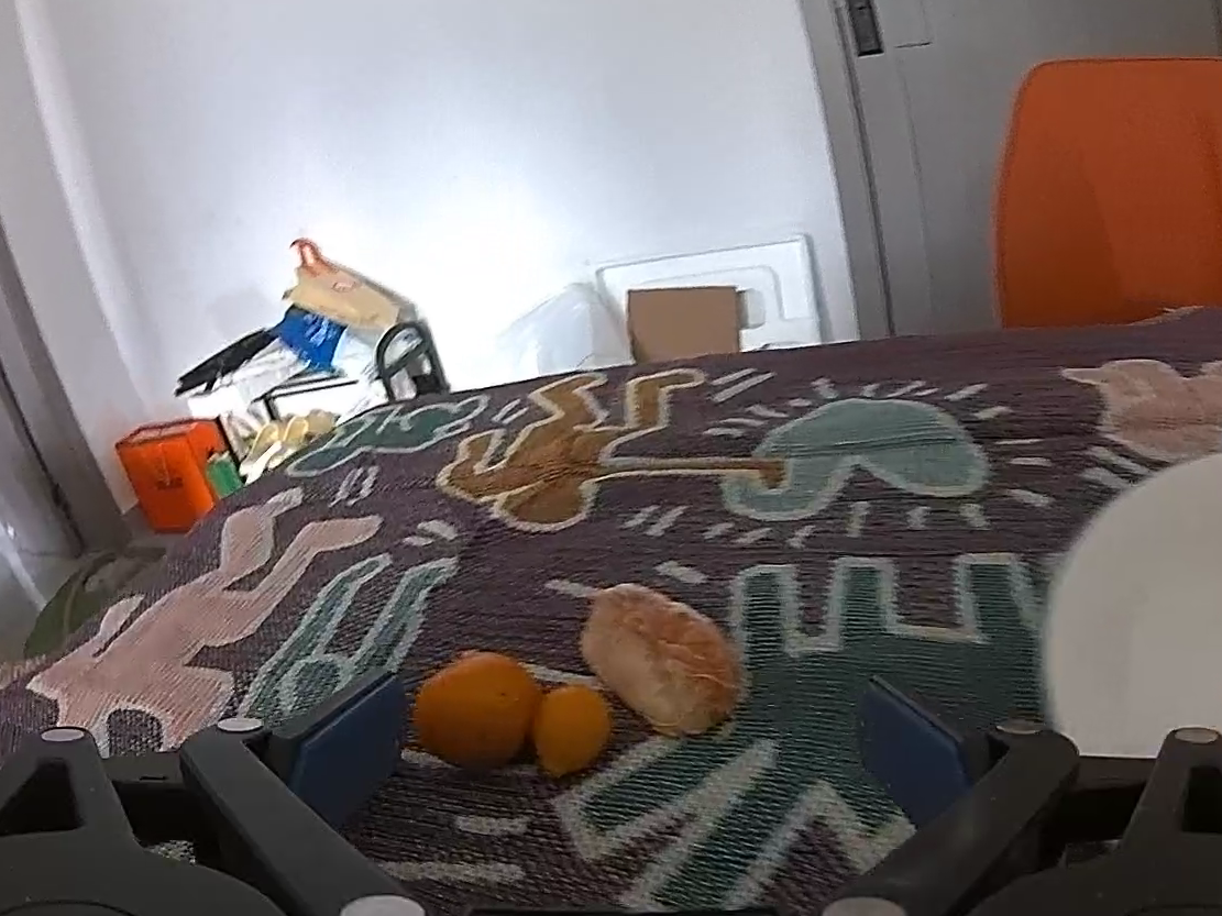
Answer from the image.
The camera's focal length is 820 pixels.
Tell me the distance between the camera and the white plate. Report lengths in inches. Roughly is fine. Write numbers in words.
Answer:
Eight inches
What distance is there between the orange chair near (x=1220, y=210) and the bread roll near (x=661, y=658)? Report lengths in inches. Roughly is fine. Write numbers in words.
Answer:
Twenty-six inches
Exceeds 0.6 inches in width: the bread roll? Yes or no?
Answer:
Yes
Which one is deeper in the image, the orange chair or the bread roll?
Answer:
The orange chair
